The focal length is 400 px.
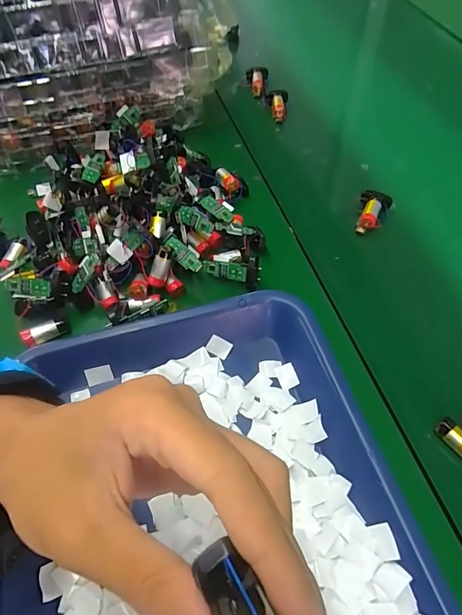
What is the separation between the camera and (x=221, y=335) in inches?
13.62

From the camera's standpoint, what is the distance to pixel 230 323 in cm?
34.4

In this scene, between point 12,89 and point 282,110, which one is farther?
point 282,110

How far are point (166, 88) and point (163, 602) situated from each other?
49.8 cm

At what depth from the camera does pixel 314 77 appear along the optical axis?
26.20 inches

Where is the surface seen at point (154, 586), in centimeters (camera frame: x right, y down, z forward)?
(-2.3, 8.5, 12.3)

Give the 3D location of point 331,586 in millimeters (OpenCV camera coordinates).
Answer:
(60, 166, 240)

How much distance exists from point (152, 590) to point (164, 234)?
0.30 meters

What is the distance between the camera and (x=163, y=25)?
16.98 inches

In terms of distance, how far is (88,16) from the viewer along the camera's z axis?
15.05 inches

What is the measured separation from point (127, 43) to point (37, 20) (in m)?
0.09

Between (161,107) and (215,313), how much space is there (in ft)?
0.98

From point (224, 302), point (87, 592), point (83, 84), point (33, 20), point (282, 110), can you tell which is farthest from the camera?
point (282, 110)

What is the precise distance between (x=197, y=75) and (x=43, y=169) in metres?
0.22

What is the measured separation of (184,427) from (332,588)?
18.1 centimetres

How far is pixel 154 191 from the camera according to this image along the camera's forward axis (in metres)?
0.40

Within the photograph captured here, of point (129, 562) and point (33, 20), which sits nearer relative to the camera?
point (129, 562)

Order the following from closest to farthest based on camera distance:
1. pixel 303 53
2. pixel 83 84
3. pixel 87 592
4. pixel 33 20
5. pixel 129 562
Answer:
pixel 129 562
pixel 87 592
pixel 33 20
pixel 83 84
pixel 303 53

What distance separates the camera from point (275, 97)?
21.73 inches

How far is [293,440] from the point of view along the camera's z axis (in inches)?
11.82

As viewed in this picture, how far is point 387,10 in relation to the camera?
767 millimetres

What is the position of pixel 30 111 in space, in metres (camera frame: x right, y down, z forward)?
(-0.222, -0.217, 0.447)

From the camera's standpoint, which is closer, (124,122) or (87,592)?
(87,592)
